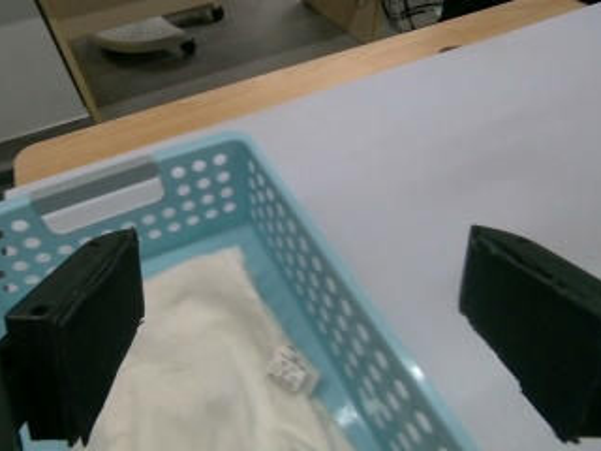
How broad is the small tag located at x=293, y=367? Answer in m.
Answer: 0.019 meters
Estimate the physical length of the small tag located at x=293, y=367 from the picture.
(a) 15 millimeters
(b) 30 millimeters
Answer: (b) 30 millimeters
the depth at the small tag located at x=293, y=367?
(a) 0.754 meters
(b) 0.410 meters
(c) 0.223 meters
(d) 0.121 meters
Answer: (c) 0.223 meters
